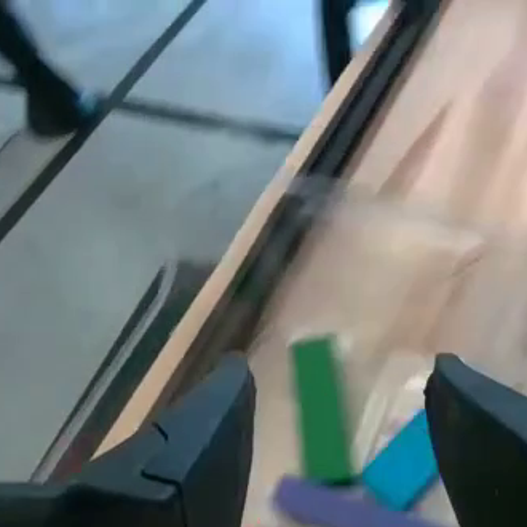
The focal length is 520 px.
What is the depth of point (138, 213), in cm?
159.5
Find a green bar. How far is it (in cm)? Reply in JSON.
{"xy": [318, 419], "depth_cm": 24.9}
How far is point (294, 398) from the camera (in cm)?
25.9
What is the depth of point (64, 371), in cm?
133.6
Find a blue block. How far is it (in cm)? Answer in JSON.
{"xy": [401, 457], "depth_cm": 23.2}
